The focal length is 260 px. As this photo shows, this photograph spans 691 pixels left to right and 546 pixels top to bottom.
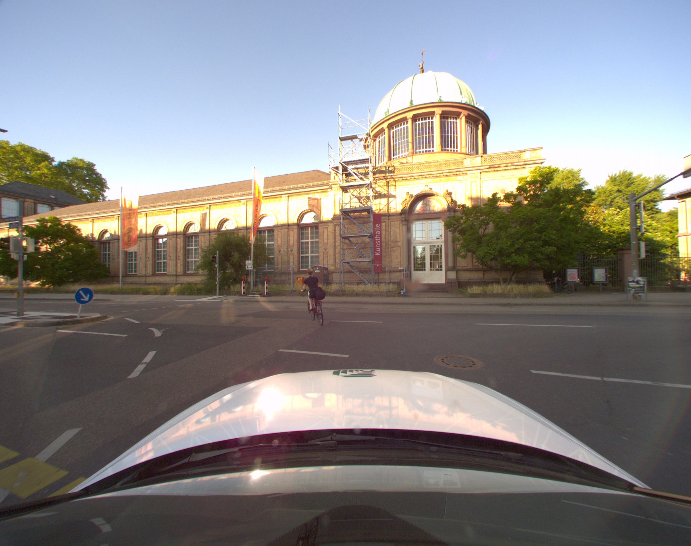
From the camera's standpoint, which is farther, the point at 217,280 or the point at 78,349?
the point at 217,280

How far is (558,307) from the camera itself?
12713 mm

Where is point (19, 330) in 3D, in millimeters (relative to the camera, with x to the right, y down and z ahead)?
(-9557, 1696, 7459)

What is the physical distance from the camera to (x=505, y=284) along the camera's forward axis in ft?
53.7

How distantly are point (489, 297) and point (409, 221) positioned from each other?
886 centimetres

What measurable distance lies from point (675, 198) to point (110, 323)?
52.5 m

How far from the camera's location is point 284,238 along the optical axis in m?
25.6

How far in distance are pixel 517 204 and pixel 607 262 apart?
9.06 metres

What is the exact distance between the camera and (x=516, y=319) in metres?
8.63

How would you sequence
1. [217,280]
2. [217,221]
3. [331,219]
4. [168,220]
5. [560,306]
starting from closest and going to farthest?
1. [560,306]
2. [217,280]
3. [331,219]
4. [217,221]
5. [168,220]

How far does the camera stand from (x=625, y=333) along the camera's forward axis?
6.30m

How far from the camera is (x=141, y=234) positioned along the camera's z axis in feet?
104

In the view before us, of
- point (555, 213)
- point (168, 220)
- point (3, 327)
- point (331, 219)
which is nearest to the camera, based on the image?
point (3, 327)

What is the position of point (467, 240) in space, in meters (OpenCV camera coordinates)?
(7.38, -1.92, 16.24)

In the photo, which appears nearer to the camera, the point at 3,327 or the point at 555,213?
the point at 3,327

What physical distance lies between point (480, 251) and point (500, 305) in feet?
12.3

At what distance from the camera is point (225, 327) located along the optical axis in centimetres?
780

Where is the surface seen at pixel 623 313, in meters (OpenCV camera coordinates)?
(10.41, 1.58, 9.83)

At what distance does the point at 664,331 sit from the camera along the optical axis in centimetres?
650

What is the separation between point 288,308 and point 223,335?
6.12 metres

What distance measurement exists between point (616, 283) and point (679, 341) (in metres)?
21.1

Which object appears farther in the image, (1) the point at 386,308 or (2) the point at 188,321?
(1) the point at 386,308

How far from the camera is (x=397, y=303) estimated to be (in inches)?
585
